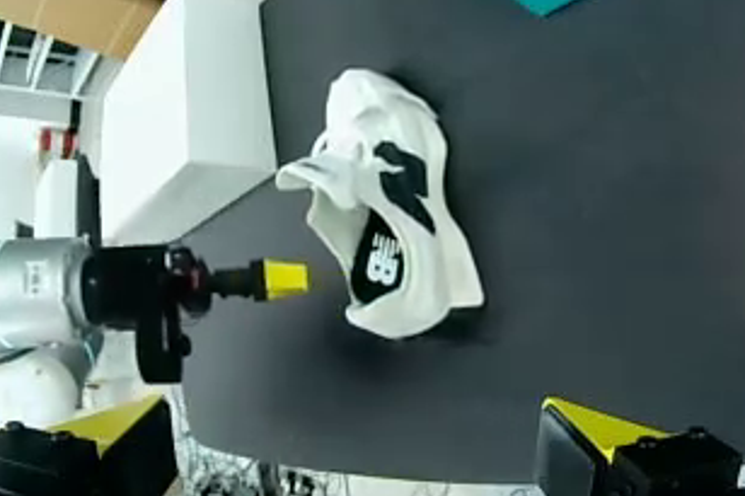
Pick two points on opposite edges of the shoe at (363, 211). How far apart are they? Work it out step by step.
Actual size ~ 13.3 cm
Edges: (316, 234), (443, 173)
Size in pixels = sqrt((443 - 316)**2 + (234 - 173)**2) = 141 px
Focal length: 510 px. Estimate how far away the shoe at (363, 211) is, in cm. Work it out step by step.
Depth = focal length * actual size / size in pixels = 510 * 13.3 / 141 = 48.1 cm
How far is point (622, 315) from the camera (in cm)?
36.3
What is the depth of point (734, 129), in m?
0.302
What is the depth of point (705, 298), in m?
0.316
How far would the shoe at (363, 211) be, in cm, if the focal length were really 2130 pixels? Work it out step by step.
Depth = focal length * actual size / size in pixels = 2130 * 13.3 / 141 = 200.9 cm
